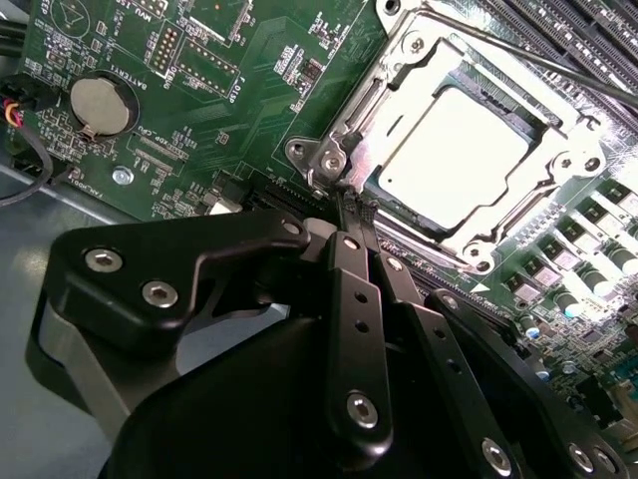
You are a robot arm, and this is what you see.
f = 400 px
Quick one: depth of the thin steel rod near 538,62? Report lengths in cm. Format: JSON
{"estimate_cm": 12.6}

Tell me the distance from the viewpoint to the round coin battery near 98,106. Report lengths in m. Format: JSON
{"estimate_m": 0.134}

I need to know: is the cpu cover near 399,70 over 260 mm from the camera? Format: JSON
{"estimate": false}

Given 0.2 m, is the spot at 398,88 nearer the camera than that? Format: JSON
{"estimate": true}

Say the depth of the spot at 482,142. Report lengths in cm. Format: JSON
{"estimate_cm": 13.5}

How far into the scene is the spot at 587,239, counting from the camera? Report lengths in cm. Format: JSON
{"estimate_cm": 15.5}

